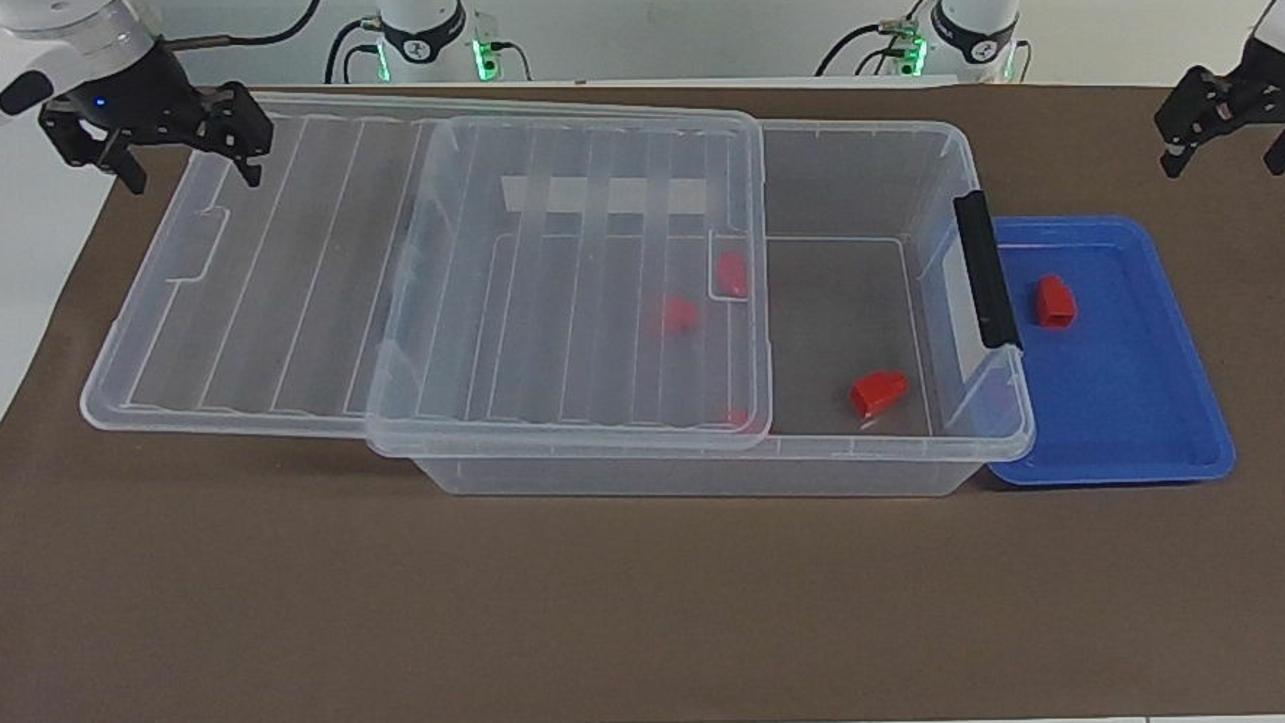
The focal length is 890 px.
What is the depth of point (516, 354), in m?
0.792
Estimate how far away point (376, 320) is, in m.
0.810
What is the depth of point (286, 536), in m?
0.877
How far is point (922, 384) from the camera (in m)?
0.981
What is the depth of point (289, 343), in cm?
79.0
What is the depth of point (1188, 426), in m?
0.951
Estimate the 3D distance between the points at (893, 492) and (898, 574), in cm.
8.2
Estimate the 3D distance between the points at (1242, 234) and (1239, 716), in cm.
57.8
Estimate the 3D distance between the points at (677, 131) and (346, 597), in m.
0.566
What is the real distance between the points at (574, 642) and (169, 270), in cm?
50.9
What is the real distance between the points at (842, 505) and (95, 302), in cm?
86.8
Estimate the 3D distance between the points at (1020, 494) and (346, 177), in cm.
75.7
